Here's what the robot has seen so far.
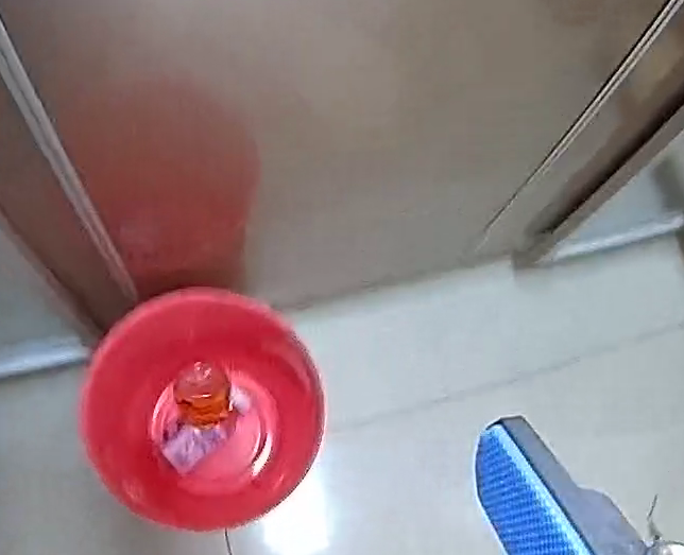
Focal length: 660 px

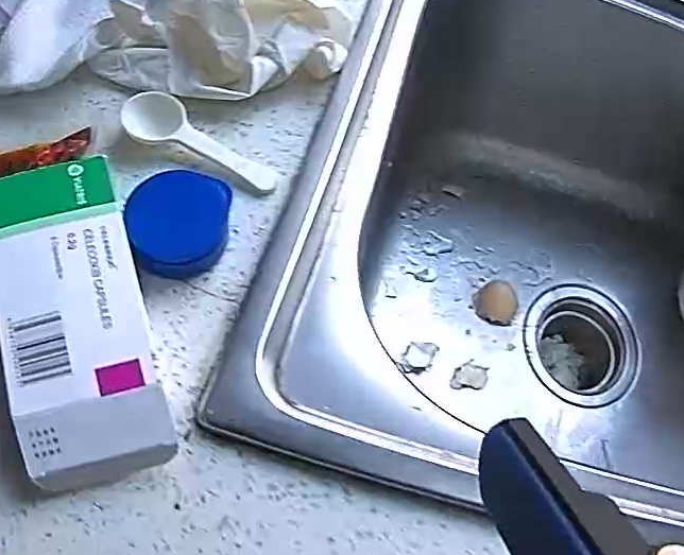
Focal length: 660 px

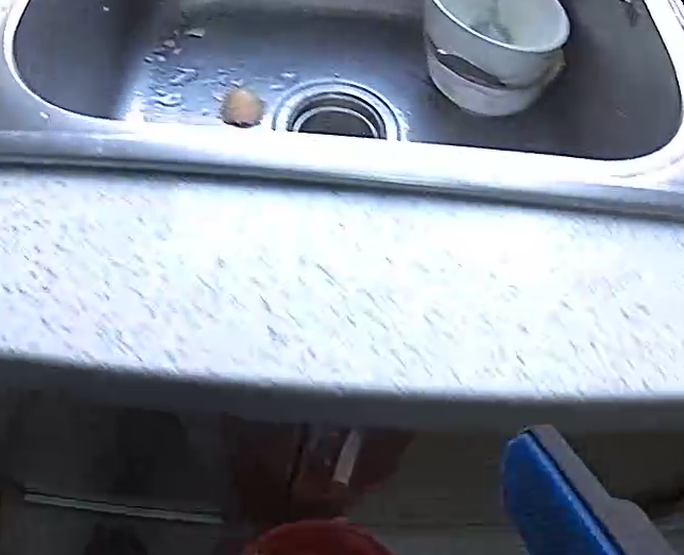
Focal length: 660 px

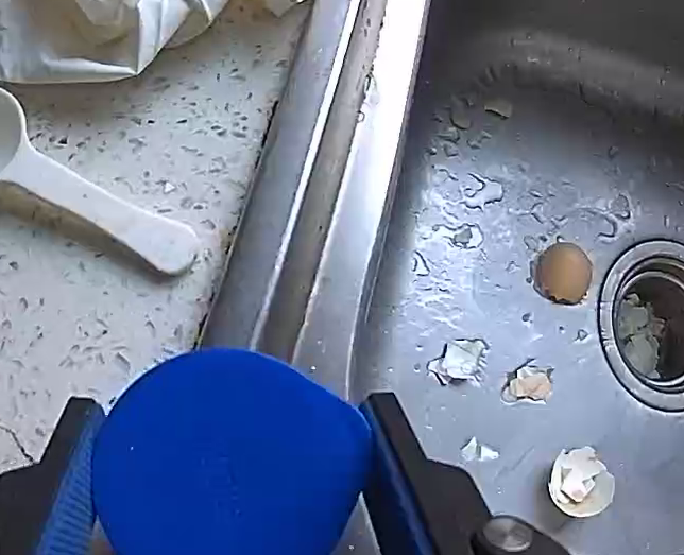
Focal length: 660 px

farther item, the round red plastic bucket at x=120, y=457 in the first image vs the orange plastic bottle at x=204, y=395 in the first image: orange plastic bottle
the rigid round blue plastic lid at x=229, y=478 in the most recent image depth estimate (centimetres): 9.4
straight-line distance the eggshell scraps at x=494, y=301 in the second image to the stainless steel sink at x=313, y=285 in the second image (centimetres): 26.8
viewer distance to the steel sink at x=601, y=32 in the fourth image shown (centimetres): 36.6
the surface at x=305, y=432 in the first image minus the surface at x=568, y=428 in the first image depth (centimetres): -23.7
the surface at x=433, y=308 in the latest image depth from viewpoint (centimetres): 34.9
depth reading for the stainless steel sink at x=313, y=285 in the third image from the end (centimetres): 26.9
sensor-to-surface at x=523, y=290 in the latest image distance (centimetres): 35.7
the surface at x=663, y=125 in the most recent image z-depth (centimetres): 39.2
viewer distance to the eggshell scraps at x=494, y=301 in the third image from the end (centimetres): 50.1
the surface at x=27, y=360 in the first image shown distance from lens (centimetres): 69.7
